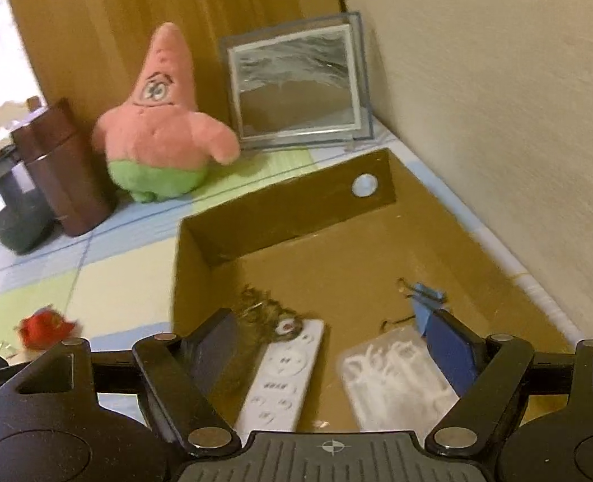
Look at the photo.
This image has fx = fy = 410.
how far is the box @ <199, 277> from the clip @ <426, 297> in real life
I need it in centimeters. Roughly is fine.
20 cm.

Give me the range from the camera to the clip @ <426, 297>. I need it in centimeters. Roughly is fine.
30 cm.

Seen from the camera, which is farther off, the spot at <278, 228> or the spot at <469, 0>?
The spot at <278, 228>.

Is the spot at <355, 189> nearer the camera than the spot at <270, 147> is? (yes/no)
Yes.

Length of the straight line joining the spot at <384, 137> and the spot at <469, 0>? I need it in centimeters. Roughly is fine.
30 cm.

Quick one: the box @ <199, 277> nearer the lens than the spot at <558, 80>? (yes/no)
No.

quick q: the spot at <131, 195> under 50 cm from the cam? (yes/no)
No.

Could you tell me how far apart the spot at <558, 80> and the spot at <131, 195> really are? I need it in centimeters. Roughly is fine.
61 cm.

